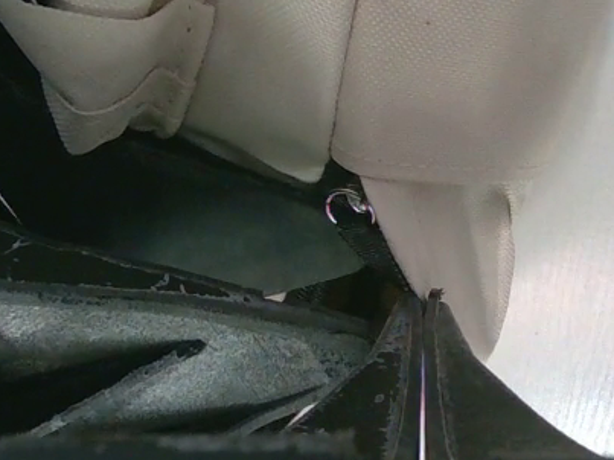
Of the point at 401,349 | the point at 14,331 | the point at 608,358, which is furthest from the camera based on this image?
the point at 608,358

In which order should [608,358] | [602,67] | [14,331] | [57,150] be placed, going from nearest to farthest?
[14,331] → [57,150] → [602,67] → [608,358]

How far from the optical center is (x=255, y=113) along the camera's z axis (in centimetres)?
17.9

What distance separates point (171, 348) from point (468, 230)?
9.9 centimetres

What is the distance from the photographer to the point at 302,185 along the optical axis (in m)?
0.176

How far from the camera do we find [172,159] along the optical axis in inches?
6.41

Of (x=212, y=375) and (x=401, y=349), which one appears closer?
(x=401, y=349)

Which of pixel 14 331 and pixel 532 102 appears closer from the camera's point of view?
pixel 14 331

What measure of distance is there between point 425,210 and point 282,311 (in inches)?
2.76

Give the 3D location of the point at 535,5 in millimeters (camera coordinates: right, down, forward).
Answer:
(62, -61, 171)

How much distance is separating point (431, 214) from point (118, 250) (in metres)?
0.083

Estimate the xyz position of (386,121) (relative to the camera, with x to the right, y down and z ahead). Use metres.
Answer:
(0.022, -0.030, 0.180)

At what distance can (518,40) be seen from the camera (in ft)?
0.572

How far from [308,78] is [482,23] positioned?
0.048 meters

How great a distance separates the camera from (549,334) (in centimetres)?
23.0

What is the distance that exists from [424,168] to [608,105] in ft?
0.207

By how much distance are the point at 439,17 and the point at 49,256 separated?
0.108 metres

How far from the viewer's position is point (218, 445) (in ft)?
0.113

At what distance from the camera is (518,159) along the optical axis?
0.650ft

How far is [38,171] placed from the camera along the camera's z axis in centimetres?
16.2

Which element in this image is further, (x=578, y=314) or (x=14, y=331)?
(x=578, y=314)

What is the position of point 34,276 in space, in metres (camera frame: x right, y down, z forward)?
(-0.044, 0.008, 0.119)

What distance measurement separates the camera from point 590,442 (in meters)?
0.235
